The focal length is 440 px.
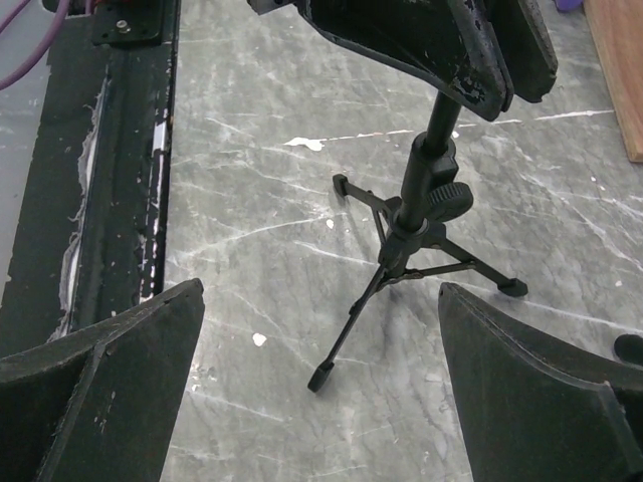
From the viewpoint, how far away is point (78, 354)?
0.279 ft

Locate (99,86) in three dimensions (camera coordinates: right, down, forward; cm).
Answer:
(-21.5, -15.0, 42.6)

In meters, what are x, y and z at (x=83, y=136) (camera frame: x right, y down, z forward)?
(-0.217, -0.096, 0.401)

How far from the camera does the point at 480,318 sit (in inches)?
4.19

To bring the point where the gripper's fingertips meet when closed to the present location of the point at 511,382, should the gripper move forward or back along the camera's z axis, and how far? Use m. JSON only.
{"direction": "back", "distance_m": 0.063}

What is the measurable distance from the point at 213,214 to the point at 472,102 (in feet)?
0.880

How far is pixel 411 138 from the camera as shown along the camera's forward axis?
38.8cm

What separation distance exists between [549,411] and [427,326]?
0.251 m

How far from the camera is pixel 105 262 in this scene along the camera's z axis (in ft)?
1.148

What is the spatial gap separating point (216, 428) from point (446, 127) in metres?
0.247

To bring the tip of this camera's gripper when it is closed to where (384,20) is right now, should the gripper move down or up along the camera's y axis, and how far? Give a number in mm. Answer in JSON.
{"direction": "up", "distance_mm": 94}

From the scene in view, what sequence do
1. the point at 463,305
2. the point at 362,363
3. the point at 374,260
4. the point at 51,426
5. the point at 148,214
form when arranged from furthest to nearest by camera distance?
the point at 148,214, the point at 374,260, the point at 362,363, the point at 463,305, the point at 51,426

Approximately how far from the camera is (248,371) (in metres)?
0.311

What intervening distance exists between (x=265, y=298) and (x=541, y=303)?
207 millimetres

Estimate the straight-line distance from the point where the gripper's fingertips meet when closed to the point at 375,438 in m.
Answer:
0.183

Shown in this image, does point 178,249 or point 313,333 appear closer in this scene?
point 313,333

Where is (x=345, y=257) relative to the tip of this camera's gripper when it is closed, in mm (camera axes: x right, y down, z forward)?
(20, -5, 194)

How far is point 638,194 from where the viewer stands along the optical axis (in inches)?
13.92

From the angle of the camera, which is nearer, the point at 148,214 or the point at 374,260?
the point at 374,260

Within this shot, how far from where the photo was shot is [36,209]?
1.217 ft

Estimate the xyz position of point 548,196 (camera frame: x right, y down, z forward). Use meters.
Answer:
(0.190, -0.037, 0.357)

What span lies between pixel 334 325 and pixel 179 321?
7.93 inches

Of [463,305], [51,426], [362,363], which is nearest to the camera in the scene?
[51,426]

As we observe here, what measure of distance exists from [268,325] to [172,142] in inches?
7.70

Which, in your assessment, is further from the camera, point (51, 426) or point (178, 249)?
point (178, 249)

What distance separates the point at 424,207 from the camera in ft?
0.611

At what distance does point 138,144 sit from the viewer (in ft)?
1.308
